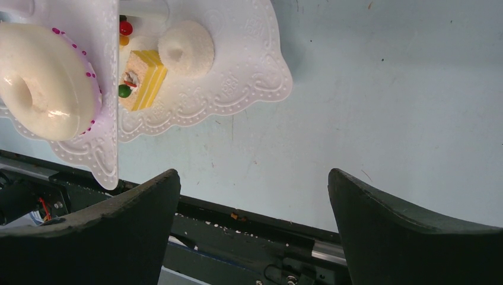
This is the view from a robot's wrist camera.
With equal real widths, which would appear narrower in the image: the yellow cake or the donut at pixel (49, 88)? Answer: the yellow cake
Would nudging the camera leftward bring the donut closer to the middle of the view? Answer: yes
Would the donut need a longer hook than the yellow cake to pull it in to the camera? Answer: no
Should a planner that only sees the right half of the picture be able to grasp the donut? Answer: no
